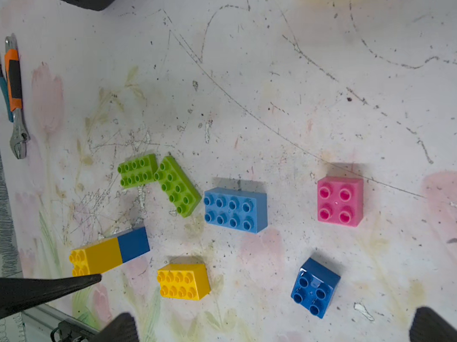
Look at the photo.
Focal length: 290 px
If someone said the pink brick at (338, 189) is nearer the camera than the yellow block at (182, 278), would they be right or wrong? right
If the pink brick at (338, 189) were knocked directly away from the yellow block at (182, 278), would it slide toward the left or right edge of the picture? right
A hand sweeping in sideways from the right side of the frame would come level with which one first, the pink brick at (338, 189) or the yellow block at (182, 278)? the pink brick
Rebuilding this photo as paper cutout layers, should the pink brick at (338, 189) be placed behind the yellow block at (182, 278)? no
